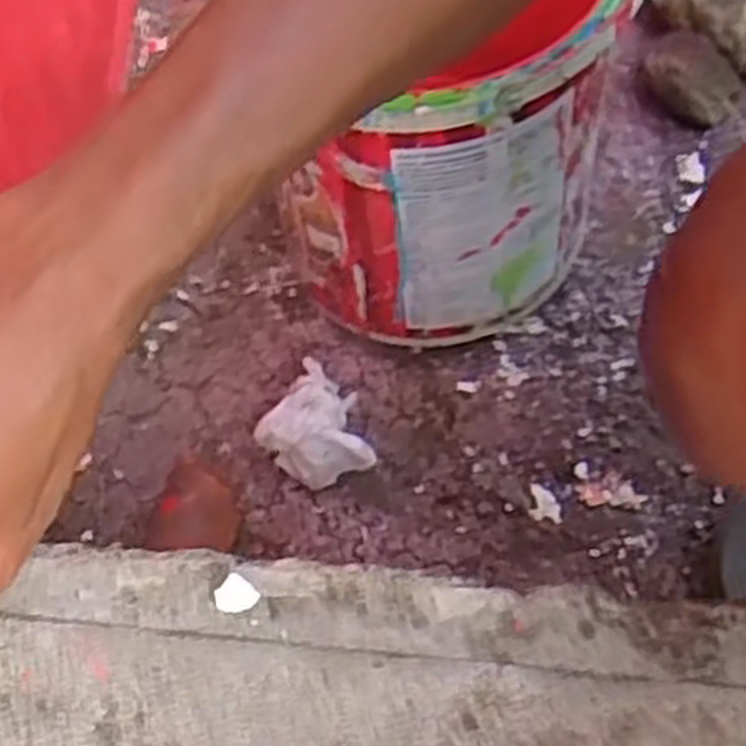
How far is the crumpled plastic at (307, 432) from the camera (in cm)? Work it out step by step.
Endpoints: (290, 386), (376, 464)
Actual size ~ 6.4 cm
Apparent size = sqrt((376 - 290)**2 + (464 - 386)**2) = 116 px
Focal length ~ 1100 px
Depth = focal length * actual size / apparent size = 1100 * 6.4 / 116 = 60.7 cm
